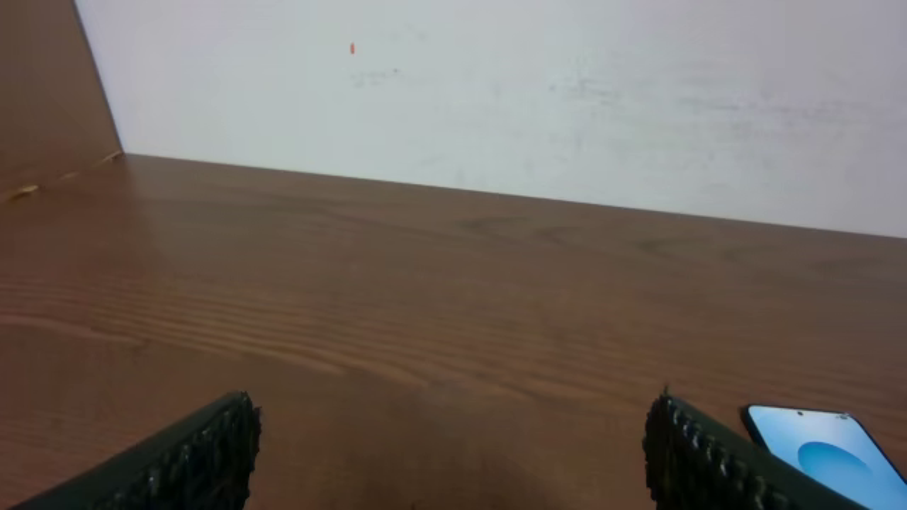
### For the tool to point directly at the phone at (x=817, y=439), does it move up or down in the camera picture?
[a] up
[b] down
b

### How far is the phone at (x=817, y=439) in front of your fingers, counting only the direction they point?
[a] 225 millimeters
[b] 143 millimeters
b

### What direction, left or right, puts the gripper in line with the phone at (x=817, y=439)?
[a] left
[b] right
b

